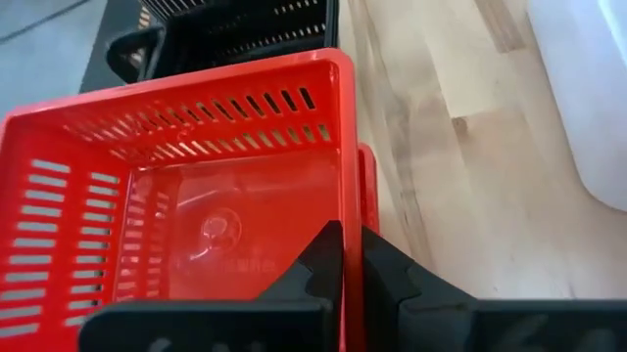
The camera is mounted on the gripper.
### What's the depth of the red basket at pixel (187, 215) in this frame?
16.6 cm, roughly.

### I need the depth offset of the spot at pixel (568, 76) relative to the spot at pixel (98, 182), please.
Roughly 3.9 cm farther from the camera.

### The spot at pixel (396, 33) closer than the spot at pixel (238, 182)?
nope

